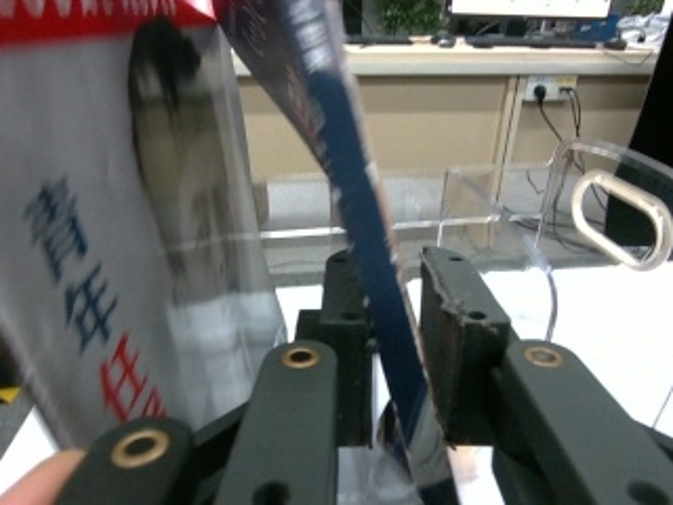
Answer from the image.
Camera distance of pixel (671, 192), in cm? Return JSON.
=> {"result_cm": 21.7}
What's the z-distance of pixel (83, 377) from the camera, in cm? Return JSON.
=> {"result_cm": 9.3}
Please estimate how far pixel (671, 192) lies from pixel (181, 322). I need it in cm. Return JSON.
=> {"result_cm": 23.2}
Please tell me the depth of pixel (3, 409) as seen from the camera. I need it in cm. Return JSON.
=> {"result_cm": 113.7}
Check which of pixel (181, 322) and pixel (623, 367) is farther from the camera. Return JSON.
=> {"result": "pixel (623, 367)"}
